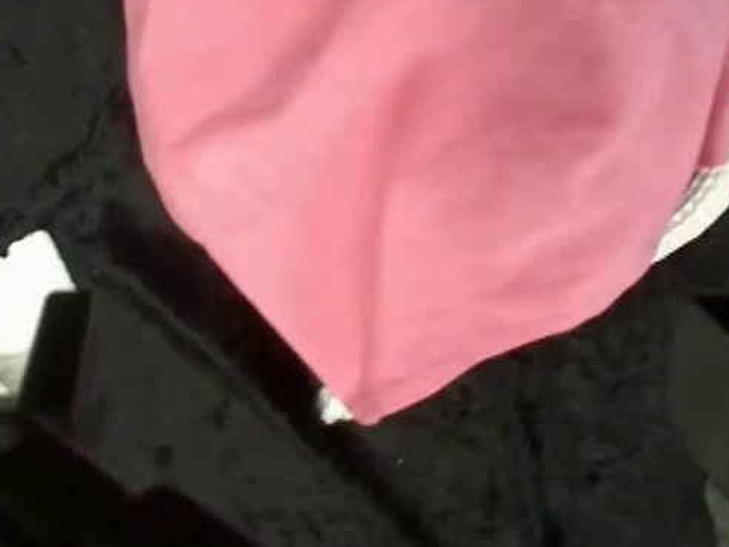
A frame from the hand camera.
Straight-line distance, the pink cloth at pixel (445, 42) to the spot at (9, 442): 21.2 cm.
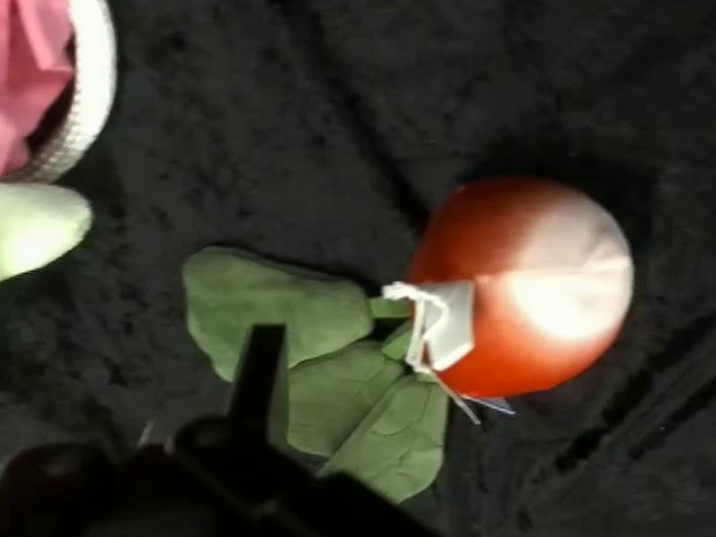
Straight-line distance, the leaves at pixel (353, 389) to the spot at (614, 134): 14.9 cm.
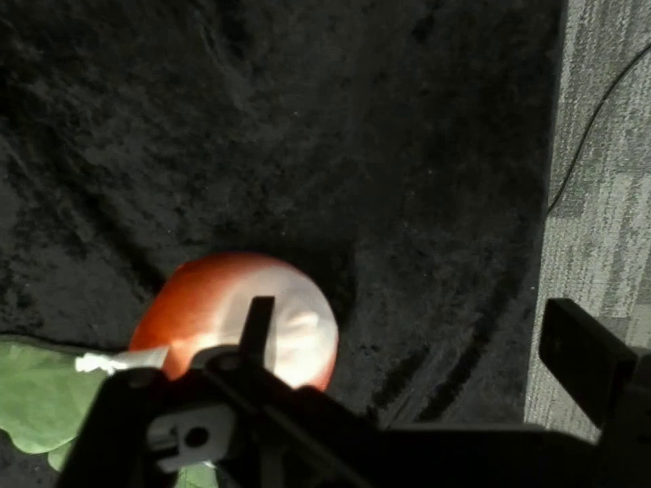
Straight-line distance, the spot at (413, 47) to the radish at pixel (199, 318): 13.0 cm.
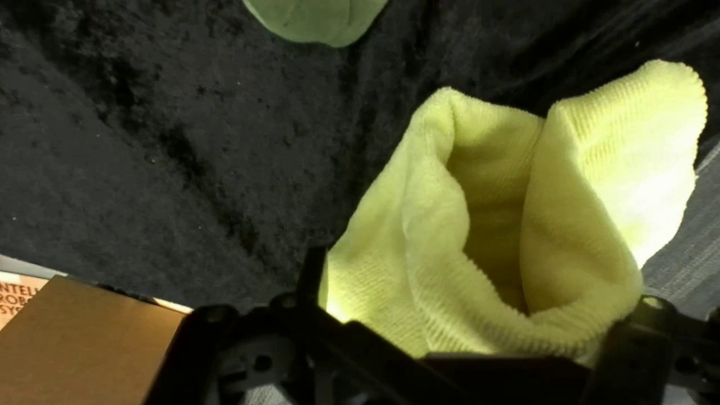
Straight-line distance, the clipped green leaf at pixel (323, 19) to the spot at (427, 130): 5.4 cm.
